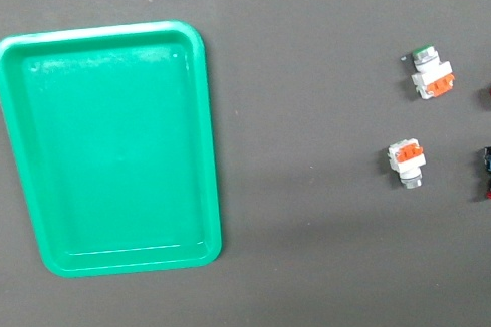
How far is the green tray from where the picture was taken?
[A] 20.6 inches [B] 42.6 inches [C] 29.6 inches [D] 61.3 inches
[A] 20.6 inches
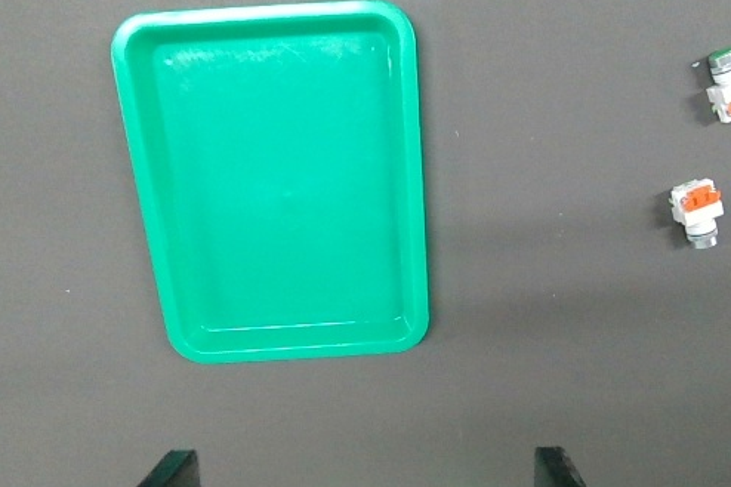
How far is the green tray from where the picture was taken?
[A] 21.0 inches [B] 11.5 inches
[A] 21.0 inches
